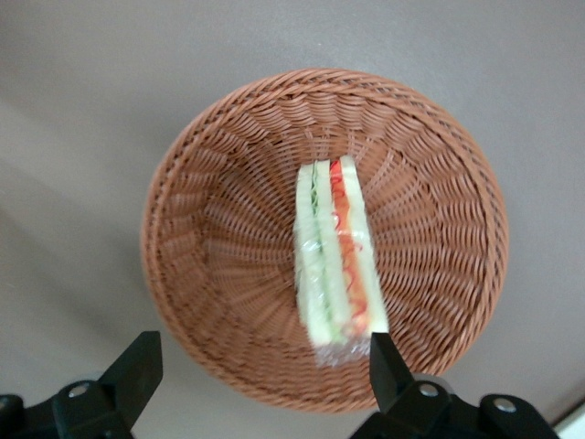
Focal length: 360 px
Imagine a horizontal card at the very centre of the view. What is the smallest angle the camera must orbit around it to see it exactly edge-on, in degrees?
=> 74
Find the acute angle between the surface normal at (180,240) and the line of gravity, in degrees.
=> 60
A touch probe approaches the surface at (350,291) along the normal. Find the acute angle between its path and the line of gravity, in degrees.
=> 51
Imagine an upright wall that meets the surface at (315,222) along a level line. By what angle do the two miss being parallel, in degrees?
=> 38
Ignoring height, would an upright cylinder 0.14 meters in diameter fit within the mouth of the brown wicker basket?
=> yes
